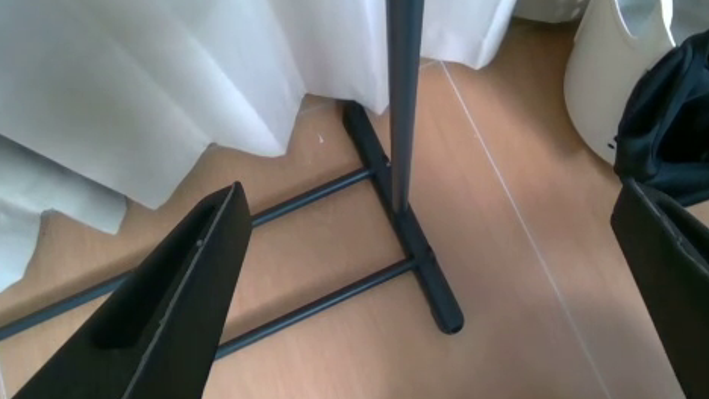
How much extra distance from the camera does the spot at pixel (365, 275) have compared with the spot at pixel (46, 67)? Report lengths in inches. Tell me briefly.
=> The spot at pixel (365, 275) is 11.2 in farther back.
How far off is the spot at pixel (37, 85) from whoever took this picture? Report lengths in inches. Tell me briefly.
=> The camera is 19.9 in from the spot at pixel (37, 85).
depth from camera for the spot at pixel (32, 282)
Report lengths in inches. Tell me briefly.
=> That's 32.5 in.
